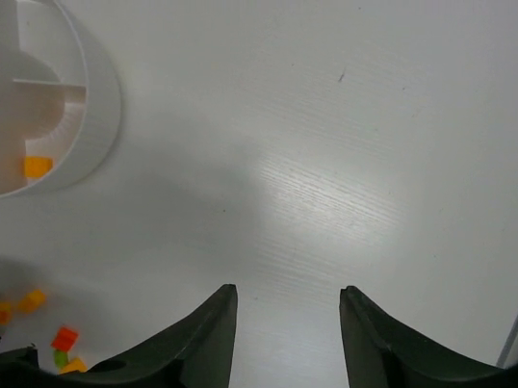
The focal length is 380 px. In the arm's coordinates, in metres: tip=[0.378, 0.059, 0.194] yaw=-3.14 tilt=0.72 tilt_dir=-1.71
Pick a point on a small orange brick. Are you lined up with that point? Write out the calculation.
Small orange brick: at (2, 308)
Going straight down, the gripper lands at: (263, 226)
Error right in the image ≈ -0.234 m
Error up in the image ≈ -0.069 m
Image right, in the arm's axes = (cos(yaw), sin(yaw)) = (cos(-3.14), sin(-3.14)) = (-1.000, -0.002)
Image up, in the arm's axes = (-sin(yaw), cos(yaw)) = (0.002, -1.000)
Move = error right × image right + error up × image up = -0.234 × (-1.000, -0.002) + (-0.069) × (0.002, -1.000) = (0.234, 0.069) m
Goal = tip + move = (0.378, 0.059) + (0.234, 0.069) = (0.612, 0.128) m
Distance to move = √(0.234² + 0.069²) = 0.244 m
Lined up (within 0.02 m)? 0.244 ≥ 0.02, so no
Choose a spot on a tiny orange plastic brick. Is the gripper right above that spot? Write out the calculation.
Tiny orange plastic brick: at (34, 298)
Going straight down, the gripper lands at: (263, 226)
Error right in the image ≈ -0.206 m
Error up in the image ≈ -0.061 m
Image right, in the arm's axes = (cos(yaw), sin(yaw)) = (cos(-3.14), sin(-3.14)) = (-1.000, -0.002)
Image up, in the arm's axes = (-sin(yaw), cos(yaw)) = (0.002, -1.000)
Move = error right × image right + error up × image up = -0.206 × (-1.000, -0.002) + (-0.061) × (0.002, -1.000) = (0.206, 0.061) m
Goal = tip + move = (0.378, 0.059) + (0.206, 0.061) = (0.584, 0.120) m
Distance to move = √(0.206² + 0.061²) = 0.215 m
Lined up (within 0.02 m)? 0.215 ≥ 0.02, so no
